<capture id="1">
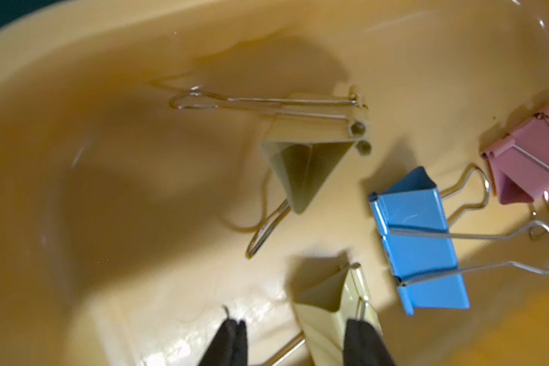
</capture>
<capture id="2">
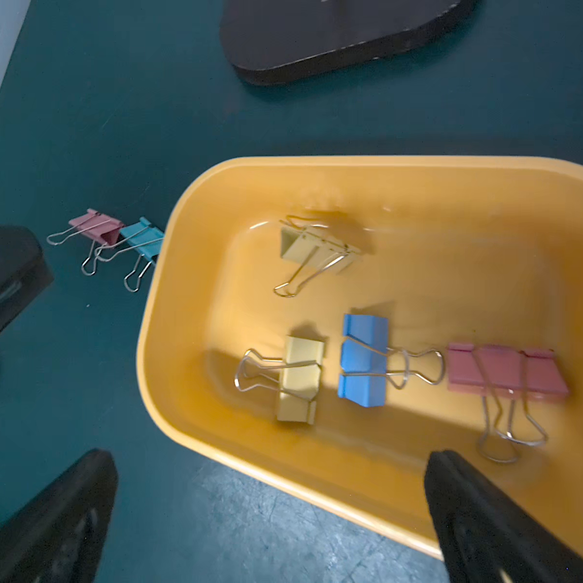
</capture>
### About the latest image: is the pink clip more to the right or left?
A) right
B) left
A

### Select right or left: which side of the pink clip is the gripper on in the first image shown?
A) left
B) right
A

